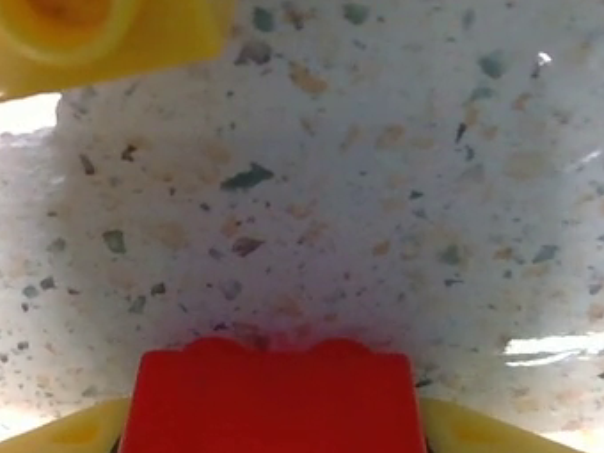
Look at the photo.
1. Is the point at [176, 260] out past 0.042 metres from the camera?
Yes
2. Estimate how far from the lens the point at [341, 381] is.
Approximately 0.081 metres
3. Camera-to-point at [292, 452] range?
Approximately 0.072 metres
4. Depth reading at the point at [539, 114]?
Approximately 0.070 metres
5. Could you work out the distance between the point at [32, 148] and the point at [341, 381]?
Approximately 0.043 metres
6. Let me check the distance from the point at [530, 254] to the point at [176, 260].
Approximately 0.041 metres
